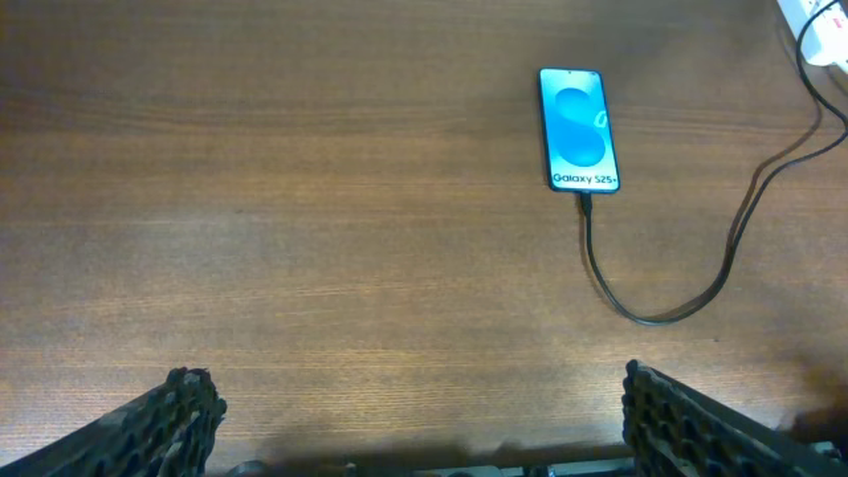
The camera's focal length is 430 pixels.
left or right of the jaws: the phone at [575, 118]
right
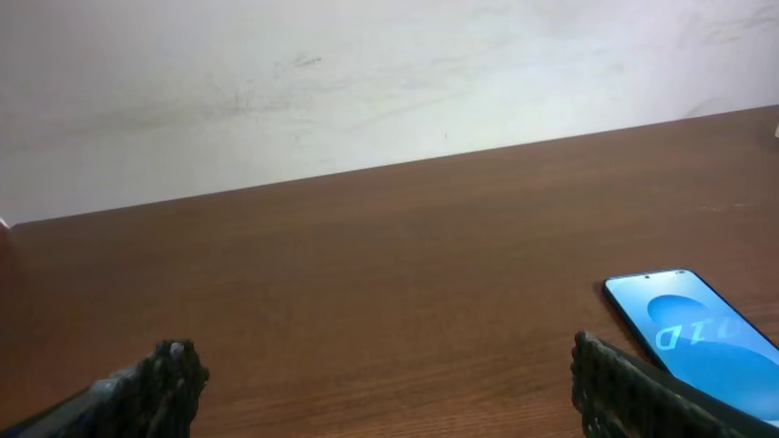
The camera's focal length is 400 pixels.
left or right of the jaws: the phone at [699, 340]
right
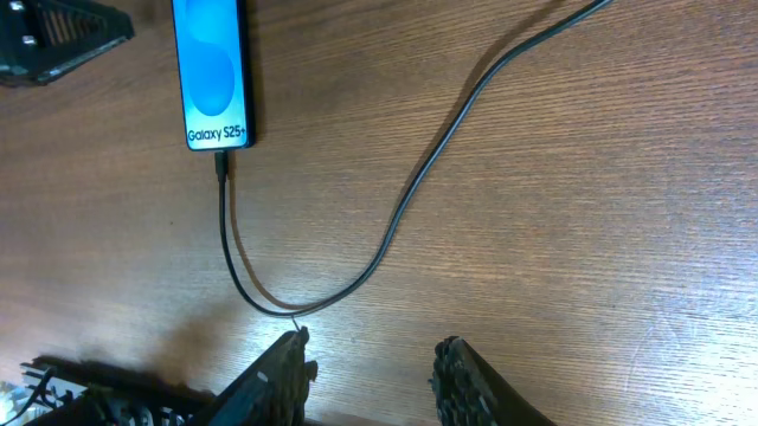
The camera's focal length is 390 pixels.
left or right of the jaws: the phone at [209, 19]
left
